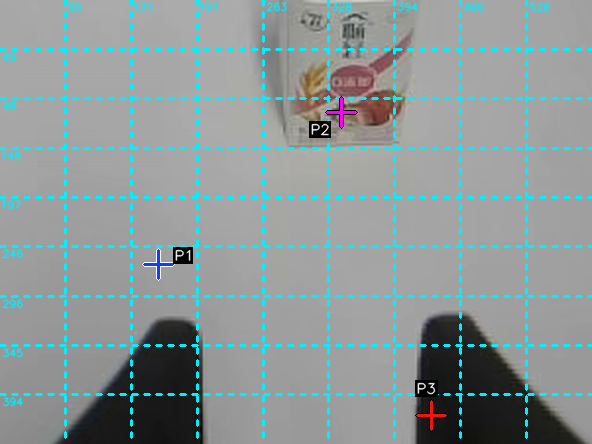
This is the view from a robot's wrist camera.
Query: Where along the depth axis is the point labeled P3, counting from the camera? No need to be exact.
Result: 11 centimetres.
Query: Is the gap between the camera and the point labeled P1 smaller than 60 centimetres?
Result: Yes.
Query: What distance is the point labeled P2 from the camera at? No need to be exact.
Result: 43 centimetres.
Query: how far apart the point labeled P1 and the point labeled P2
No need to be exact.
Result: 10 centimetres.
